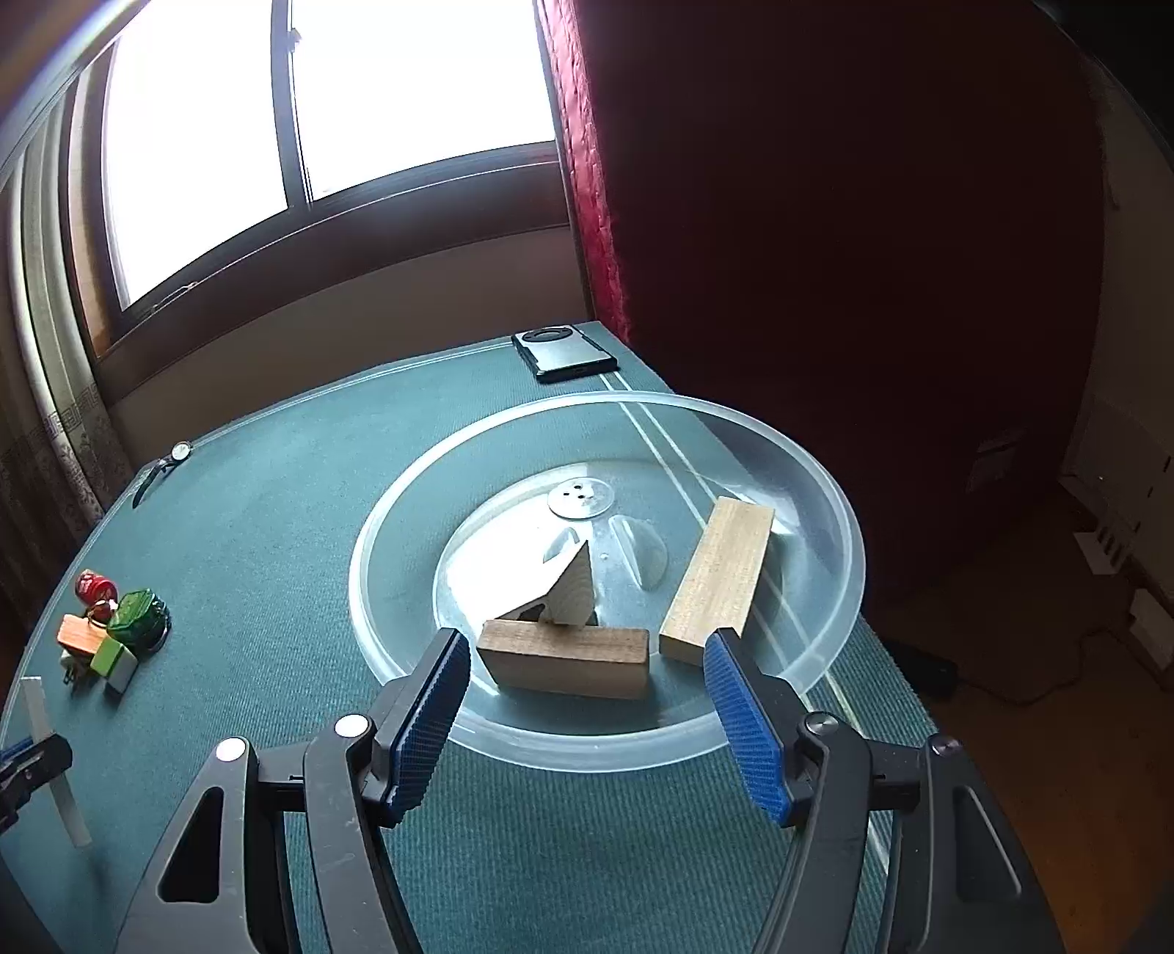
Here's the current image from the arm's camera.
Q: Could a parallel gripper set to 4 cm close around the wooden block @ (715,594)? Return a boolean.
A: true
